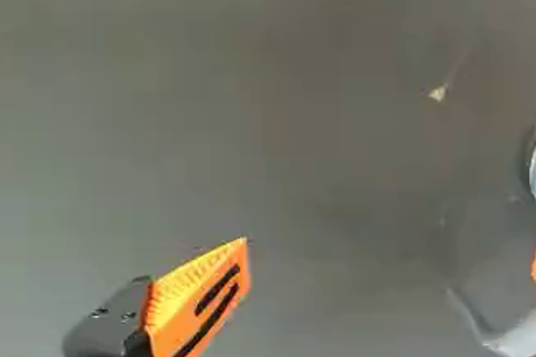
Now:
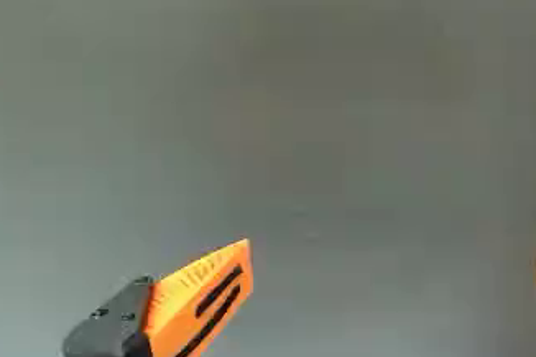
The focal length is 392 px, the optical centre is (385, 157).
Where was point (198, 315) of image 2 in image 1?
on the gripper
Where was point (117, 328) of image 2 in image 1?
on the gripper
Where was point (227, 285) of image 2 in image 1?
on the gripper
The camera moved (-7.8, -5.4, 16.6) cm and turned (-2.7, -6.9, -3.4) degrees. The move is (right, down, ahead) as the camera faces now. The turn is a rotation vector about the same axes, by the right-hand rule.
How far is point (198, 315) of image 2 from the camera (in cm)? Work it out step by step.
In image 1: it moves with the camera, so can't triangulate
Depth by eye ≈ 14.0 cm
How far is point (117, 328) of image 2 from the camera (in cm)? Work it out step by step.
In image 1: it moves with the camera, so can't triangulate
Depth by eye ≈ 10.6 cm
